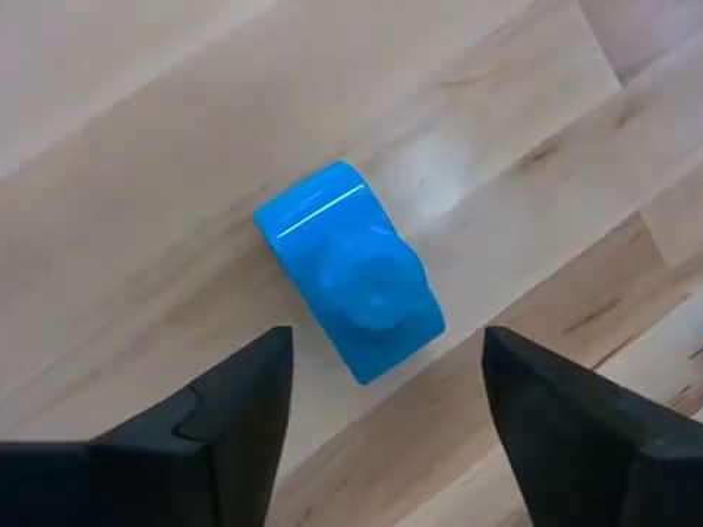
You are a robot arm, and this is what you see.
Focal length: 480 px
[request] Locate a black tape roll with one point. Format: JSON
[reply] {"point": null}
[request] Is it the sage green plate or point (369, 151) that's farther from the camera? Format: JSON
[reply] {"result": null}
